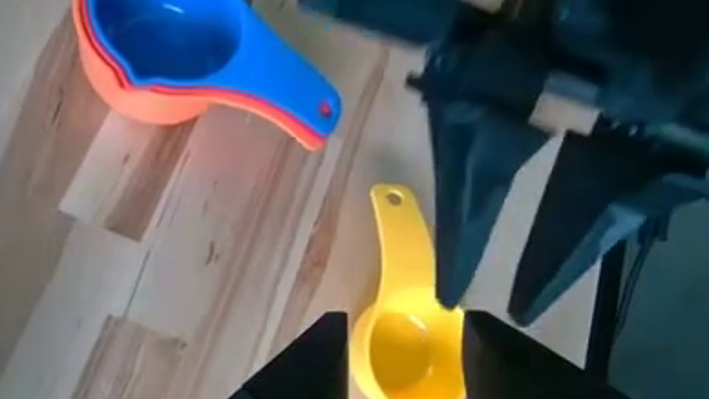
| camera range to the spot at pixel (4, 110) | 31.0 centimeters |
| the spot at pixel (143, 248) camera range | 31.9 centimeters |
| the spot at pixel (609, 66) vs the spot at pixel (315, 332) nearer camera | the spot at pixel (315, 332) |
